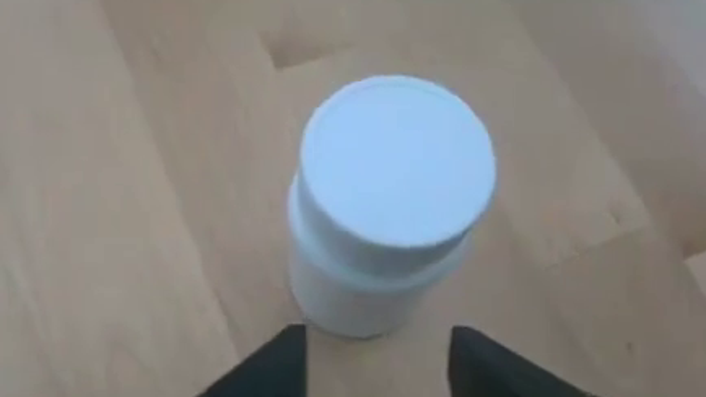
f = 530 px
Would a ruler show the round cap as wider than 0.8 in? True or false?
true
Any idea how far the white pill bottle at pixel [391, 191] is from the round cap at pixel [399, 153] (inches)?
approx. 0.3 in
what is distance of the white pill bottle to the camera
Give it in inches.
approx. 3.6 in
